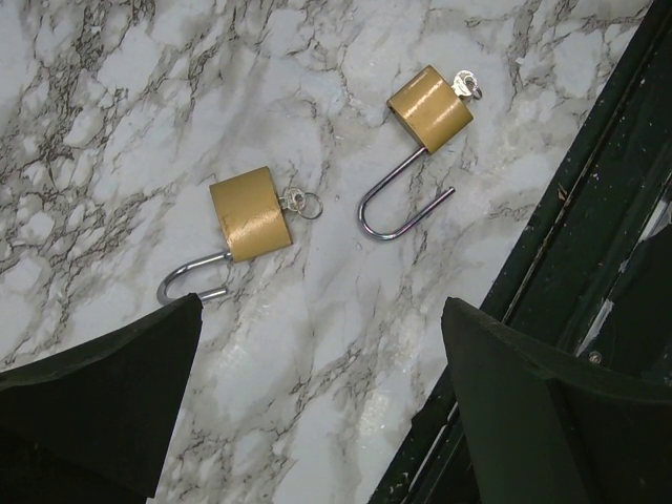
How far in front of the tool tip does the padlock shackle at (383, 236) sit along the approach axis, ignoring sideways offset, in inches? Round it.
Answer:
6
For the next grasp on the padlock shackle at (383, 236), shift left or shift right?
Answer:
right
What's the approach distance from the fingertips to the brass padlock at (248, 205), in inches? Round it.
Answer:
6
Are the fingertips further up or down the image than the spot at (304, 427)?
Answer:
up
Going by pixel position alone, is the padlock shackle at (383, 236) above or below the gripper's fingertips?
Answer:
above
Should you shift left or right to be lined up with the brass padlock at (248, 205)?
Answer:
left
